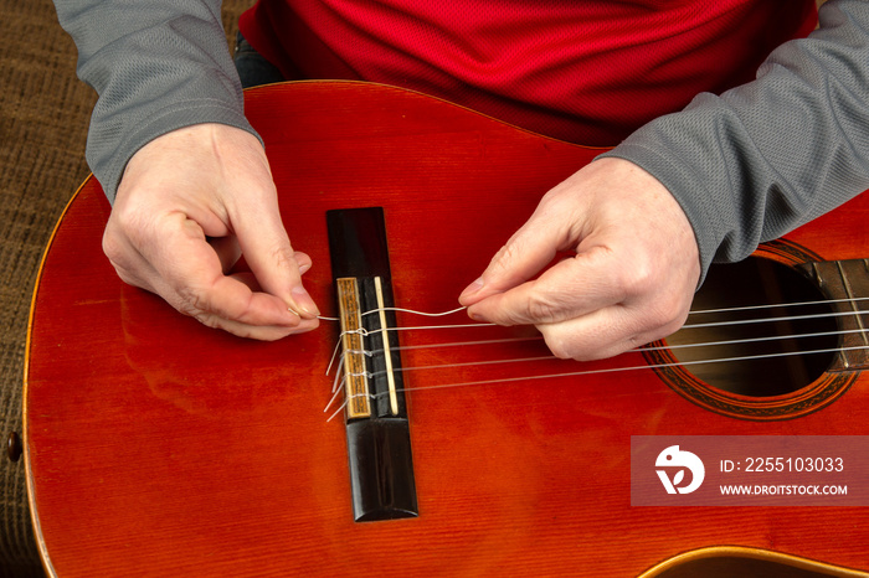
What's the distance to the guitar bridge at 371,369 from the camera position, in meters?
I'd say 0.515m.
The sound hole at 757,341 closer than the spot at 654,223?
No.
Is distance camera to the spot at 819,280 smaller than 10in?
No.
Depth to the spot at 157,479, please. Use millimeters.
Its depth is about 477mm.
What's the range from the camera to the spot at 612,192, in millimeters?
It's 508mm away.
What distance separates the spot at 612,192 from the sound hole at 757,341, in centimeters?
Roughly 19.8cm in a straight line.
